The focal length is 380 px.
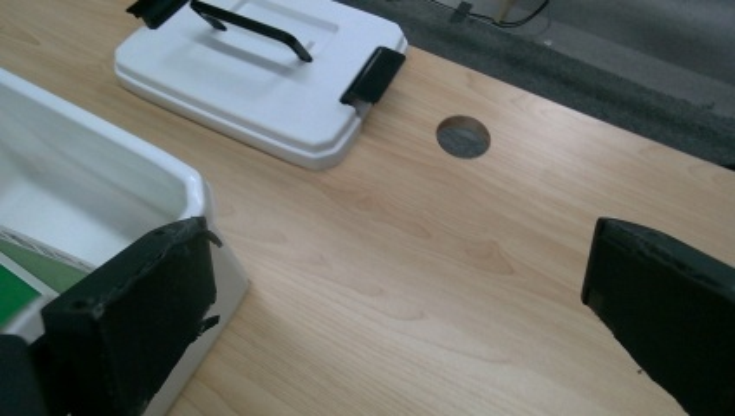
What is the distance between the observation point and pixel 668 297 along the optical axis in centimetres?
6.5

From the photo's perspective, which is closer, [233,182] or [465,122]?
[233,182]

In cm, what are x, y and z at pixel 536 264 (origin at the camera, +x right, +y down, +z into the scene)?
(12.9, 4.3, 28.6)

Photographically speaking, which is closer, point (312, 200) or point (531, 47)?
point (312, 200)

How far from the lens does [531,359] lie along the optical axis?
254mm

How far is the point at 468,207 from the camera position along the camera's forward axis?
0.31m

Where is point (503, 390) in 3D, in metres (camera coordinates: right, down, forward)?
(0.089, 0.120, 0.245)

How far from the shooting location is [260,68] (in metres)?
0.33

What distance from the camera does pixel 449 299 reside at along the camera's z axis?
272 millimetres

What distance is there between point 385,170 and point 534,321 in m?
0.16

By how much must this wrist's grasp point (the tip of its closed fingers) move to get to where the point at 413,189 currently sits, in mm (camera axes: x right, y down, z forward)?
(30, -21, 201)

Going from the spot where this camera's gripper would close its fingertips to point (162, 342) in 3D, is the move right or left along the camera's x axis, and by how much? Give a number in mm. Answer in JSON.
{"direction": "left", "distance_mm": 46}

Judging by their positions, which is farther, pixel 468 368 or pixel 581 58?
pixel 581 58

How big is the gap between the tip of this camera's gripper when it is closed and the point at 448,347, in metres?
0.18

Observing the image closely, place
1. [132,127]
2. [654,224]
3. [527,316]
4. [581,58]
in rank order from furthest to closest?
[581,58] > [132,127] > [654,224] > [527,316]

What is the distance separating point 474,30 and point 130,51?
1.31m

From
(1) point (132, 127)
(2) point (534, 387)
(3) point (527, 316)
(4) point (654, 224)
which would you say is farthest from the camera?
(1) point (132, 127)

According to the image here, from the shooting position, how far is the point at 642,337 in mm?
71

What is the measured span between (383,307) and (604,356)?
154 mm

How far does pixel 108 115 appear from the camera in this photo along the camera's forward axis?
0.34 m

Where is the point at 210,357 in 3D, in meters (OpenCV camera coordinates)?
(-0.104, 0.100, 0.249)

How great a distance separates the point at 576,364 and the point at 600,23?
1.49 meters

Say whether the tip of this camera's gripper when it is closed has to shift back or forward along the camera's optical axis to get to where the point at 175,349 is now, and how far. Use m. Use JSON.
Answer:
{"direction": "back", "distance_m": 0.041}

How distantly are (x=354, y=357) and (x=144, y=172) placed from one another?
0.555 ft

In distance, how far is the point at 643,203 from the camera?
313 mm

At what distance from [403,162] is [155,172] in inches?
7.87

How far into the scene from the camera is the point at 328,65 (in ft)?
1.11
